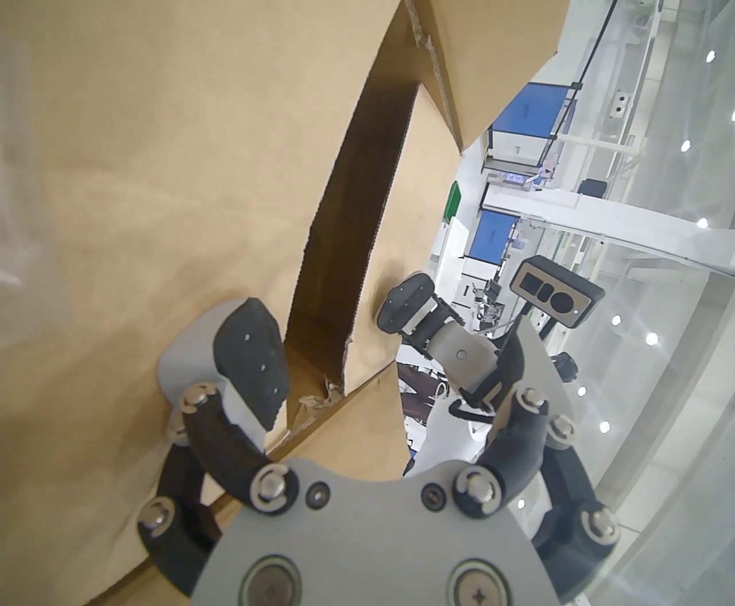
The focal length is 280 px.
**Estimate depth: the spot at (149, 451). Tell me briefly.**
About 8.8cm from the camera.

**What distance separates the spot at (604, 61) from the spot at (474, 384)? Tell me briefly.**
About 636.3cm apart.

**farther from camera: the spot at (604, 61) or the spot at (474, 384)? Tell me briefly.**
It would be the spot at (604, 61).

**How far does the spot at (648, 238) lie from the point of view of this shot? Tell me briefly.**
Looks like 389.7cm.

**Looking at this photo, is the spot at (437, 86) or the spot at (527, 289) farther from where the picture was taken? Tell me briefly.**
The spot at (527, 289) is deeper.

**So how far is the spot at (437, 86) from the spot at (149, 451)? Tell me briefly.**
Somewhere around 23.9cm.

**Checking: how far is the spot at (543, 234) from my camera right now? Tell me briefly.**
About 577.9cm.

